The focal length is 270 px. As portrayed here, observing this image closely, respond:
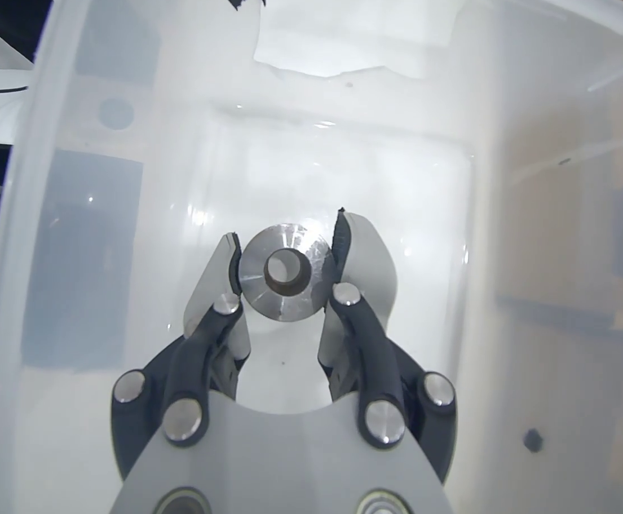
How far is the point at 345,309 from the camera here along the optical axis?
0.285ft

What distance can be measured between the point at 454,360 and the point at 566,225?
9.7cm

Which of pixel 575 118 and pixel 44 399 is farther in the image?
pixel 575 118

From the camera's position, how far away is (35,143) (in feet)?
0.180

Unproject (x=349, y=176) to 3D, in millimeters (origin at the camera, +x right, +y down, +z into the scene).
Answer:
(22, -49, 163)

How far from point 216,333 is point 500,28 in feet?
0.456

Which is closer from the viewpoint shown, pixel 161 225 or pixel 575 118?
pixel 575 118

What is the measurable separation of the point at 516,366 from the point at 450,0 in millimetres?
155

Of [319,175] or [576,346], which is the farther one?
[319,175]

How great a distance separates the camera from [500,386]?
0.461ft

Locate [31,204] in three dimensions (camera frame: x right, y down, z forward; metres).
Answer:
(-0.065, -0.012, 0.056)

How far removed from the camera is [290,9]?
0.285 feet

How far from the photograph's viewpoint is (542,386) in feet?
0.389

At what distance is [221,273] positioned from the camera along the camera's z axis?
0.101 meters

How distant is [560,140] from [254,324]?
0.179 m

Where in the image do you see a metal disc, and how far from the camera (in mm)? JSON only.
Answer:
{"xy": [282, 302], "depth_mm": 106}

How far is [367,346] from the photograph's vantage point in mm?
76

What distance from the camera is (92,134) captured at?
0.068 metres
